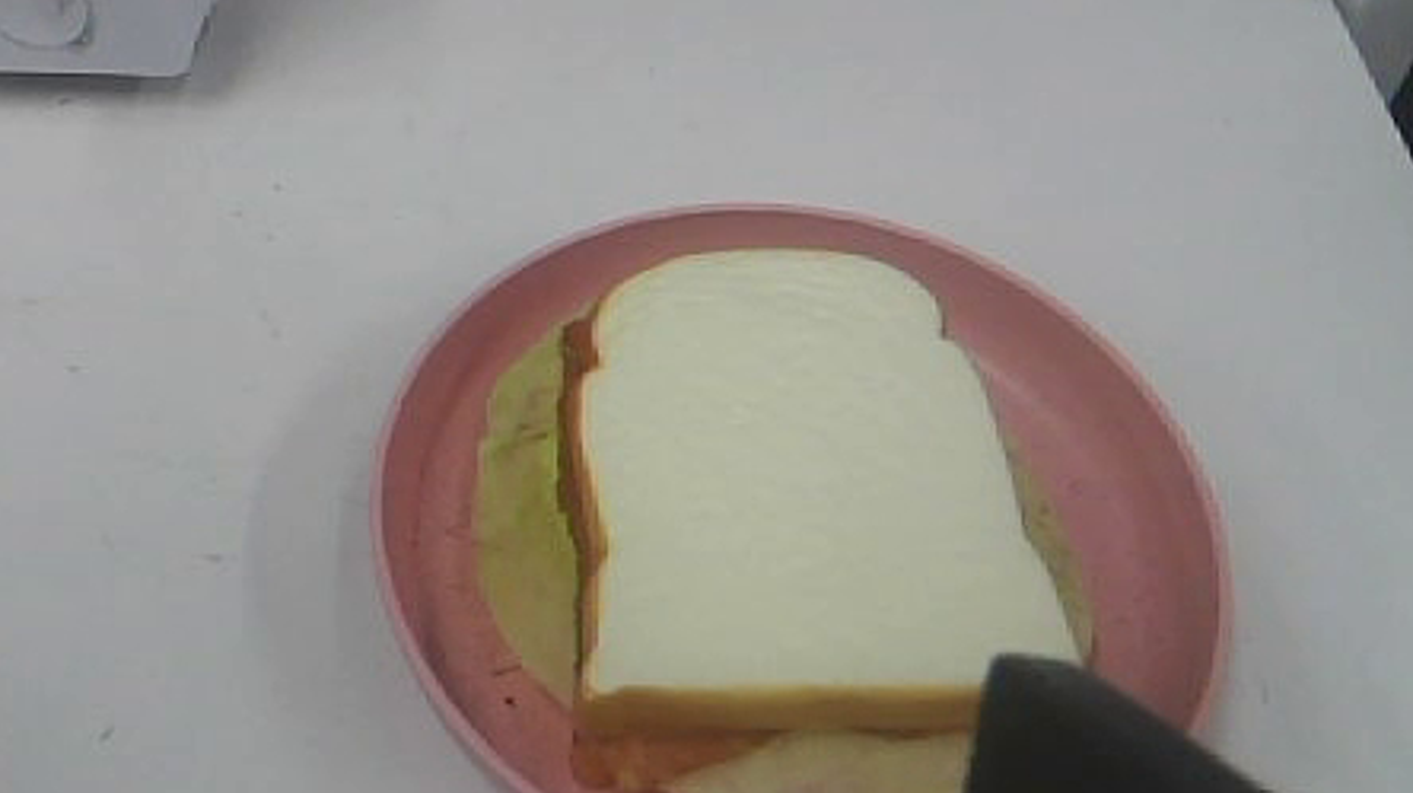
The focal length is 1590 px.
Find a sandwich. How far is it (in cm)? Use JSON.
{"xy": [806, 492], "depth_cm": 37.5}
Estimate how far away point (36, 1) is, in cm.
50.3
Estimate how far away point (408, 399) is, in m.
0.423
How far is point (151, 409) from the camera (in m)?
0.457
